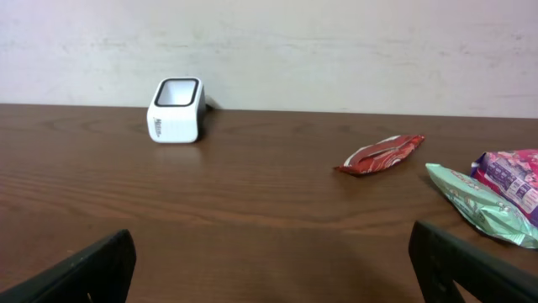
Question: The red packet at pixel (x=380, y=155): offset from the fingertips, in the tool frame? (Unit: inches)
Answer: 6.6 to the right, 4.1 down, 11.6 forward

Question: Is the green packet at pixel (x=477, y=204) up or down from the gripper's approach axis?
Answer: down

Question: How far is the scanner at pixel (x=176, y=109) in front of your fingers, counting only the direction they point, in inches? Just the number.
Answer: 15.0

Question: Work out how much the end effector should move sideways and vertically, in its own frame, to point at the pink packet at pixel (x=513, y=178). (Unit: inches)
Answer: 11.8 to the right, 3.8 down

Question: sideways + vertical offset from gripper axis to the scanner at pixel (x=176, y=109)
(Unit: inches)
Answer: 6.2 to the left, 2.4 down

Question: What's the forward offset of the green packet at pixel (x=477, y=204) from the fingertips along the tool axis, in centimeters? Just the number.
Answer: 17.0

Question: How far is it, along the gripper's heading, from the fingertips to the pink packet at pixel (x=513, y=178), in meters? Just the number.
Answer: 0.216

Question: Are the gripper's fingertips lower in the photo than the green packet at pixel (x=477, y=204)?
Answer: yes

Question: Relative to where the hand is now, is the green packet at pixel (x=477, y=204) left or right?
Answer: right

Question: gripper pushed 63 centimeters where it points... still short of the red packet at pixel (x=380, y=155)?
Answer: no

